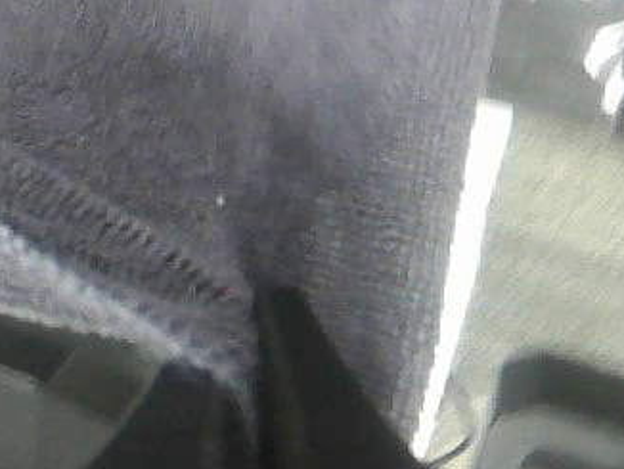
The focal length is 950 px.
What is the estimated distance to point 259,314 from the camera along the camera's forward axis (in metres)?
0.11

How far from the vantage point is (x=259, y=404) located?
9.9 centimetres

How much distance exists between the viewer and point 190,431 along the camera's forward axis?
86mm

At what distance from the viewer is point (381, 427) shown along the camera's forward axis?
0.09 meters

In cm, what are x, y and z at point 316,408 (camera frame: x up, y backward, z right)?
(-1.6, -9.1, 0.0)

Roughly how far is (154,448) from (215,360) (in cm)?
1.7

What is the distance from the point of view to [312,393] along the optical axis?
3.67 inches

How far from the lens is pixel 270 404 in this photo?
0.09 meters

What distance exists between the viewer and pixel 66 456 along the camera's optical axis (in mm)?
401

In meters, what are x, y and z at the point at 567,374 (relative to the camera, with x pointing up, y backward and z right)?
(-0.034, -0.254, 0.064)

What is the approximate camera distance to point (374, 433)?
0.287 feet

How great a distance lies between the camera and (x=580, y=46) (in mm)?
236

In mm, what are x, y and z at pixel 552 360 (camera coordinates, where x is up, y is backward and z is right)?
(-32, -258, 61)
